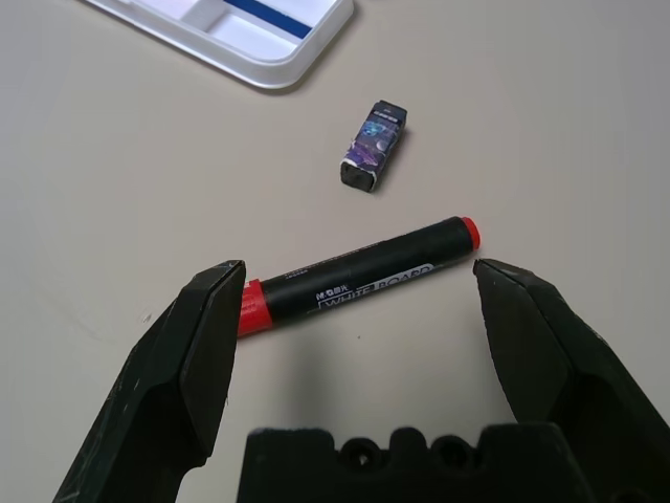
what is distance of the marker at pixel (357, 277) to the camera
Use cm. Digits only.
16.1

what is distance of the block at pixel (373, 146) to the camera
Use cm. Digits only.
18.8

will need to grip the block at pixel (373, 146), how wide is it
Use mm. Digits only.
18

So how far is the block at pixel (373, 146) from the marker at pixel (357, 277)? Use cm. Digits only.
6.4

